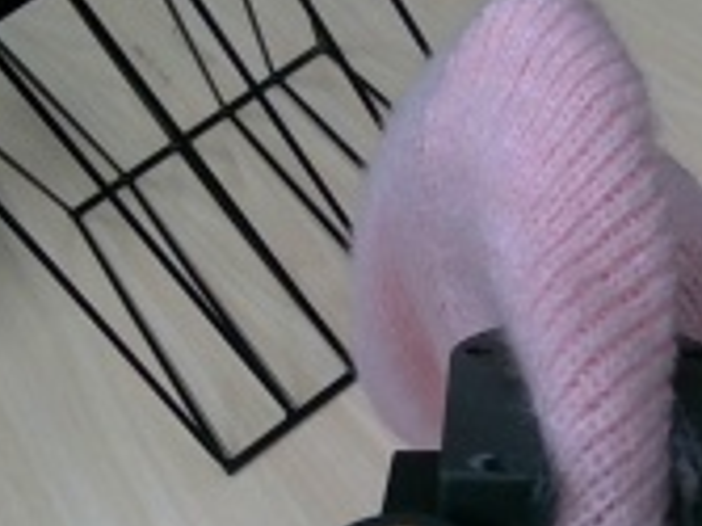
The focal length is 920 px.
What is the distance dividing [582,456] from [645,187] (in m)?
0.025

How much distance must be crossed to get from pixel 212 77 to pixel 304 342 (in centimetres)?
19.4

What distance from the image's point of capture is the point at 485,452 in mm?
77

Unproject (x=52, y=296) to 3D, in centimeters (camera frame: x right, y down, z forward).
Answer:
(-14.1, 1.7, 46.4)

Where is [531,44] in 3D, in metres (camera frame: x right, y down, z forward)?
(0.017, -0.020, 0.086)

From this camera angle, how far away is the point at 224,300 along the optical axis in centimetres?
42.4

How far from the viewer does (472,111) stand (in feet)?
0.292

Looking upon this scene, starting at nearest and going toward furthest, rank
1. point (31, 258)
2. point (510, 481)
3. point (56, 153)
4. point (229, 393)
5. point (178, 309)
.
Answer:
1. point (510, 481)
2. point (229, 393)
3. point (178, 309)
4. point (31, 258)
5. point (56, 153)

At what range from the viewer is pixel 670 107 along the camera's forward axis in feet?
1.338

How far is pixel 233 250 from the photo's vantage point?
44.2 cm

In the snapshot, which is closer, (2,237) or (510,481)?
(510,481)

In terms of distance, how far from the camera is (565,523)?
0.075 metres

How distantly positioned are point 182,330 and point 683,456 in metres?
0.361

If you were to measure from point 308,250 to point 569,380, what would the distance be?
1.152ft

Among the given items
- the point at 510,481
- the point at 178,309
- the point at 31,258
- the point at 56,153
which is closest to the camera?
the point at 510,481

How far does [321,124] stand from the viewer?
1.547 ft

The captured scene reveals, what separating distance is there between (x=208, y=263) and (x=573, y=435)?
0.376 m

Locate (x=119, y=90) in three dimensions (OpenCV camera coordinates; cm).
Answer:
(-12.6, -9.5, 54.4)

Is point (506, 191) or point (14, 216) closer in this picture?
point (506, 191)

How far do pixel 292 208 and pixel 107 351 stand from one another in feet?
0.348

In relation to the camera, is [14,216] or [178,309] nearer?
[178,309]

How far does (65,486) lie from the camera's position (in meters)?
0.394

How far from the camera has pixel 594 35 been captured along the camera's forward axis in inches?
3.33
